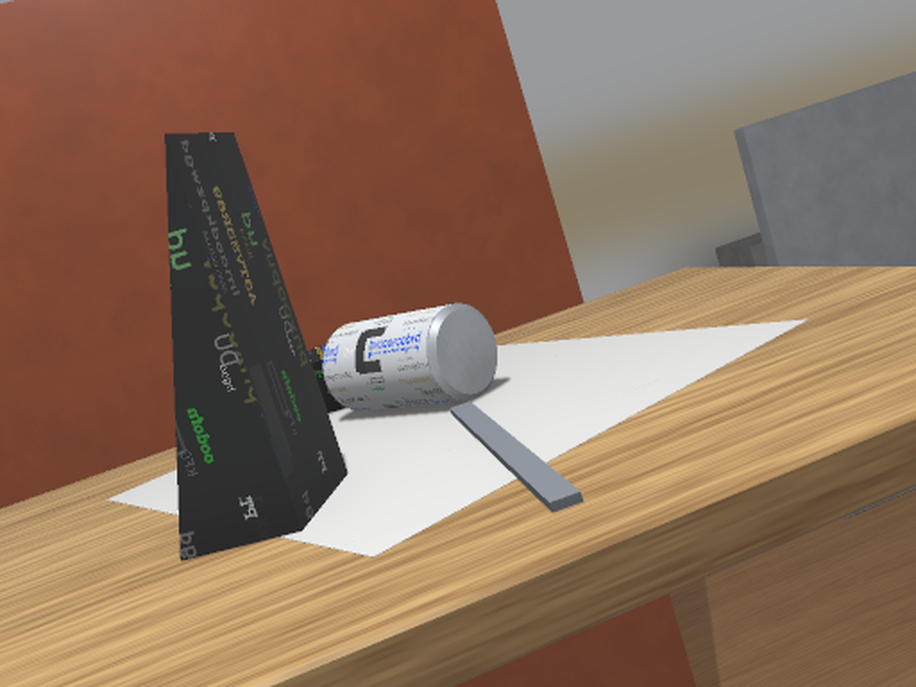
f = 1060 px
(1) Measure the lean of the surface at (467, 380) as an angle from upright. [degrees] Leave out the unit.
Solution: 0
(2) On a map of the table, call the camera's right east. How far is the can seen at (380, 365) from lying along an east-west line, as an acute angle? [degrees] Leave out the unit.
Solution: 44
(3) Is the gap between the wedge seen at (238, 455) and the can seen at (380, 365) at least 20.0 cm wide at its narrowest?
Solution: no
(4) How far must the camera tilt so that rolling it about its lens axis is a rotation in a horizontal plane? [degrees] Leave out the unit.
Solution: 81
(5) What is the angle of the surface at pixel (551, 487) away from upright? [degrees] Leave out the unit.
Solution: 89
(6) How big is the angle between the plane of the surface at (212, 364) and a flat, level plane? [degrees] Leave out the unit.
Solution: 90
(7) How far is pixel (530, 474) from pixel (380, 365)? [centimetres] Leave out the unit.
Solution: 25.4
